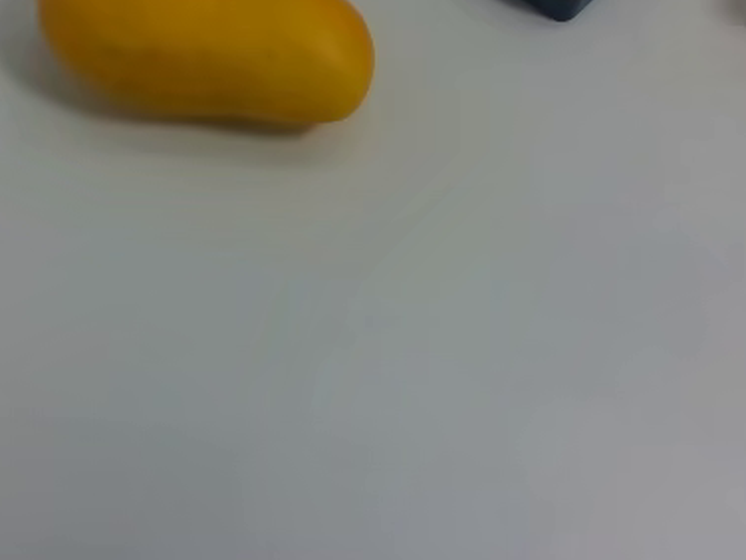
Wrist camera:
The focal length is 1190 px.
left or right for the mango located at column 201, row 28 left
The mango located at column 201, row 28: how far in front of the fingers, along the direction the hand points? roughly 19.6 centimeters
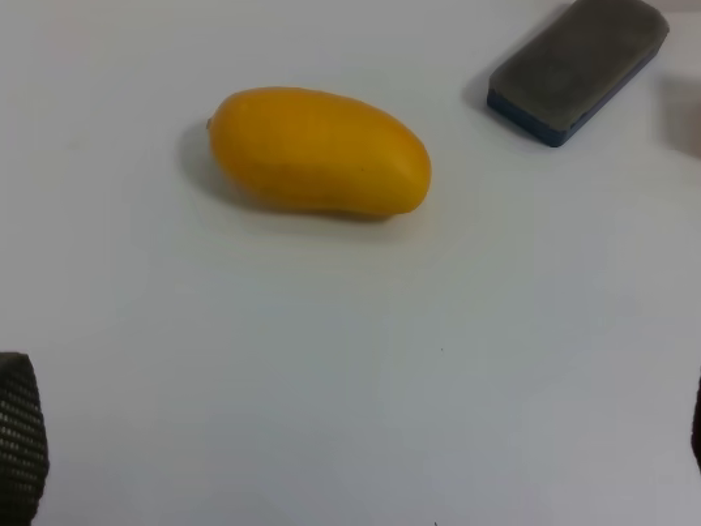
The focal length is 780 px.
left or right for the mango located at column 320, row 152 left
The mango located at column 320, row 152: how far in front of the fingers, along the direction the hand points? roughly 21.9 centimeters
